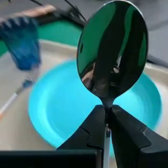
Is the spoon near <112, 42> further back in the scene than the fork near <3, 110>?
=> no
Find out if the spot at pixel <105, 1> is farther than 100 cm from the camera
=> yes
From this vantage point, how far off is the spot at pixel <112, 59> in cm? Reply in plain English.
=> Roughly 9.5 cm from the viewpoint.
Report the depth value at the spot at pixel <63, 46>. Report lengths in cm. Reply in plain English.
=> It's roughly 51.6 cm from the lens.
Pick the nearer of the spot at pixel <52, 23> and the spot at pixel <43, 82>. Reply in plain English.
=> Should be the spot at pixel <43, 82>.
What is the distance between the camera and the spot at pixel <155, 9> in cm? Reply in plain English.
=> Around 314.4 cm.
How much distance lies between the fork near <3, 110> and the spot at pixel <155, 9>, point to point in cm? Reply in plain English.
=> Just about 343.6 cm.
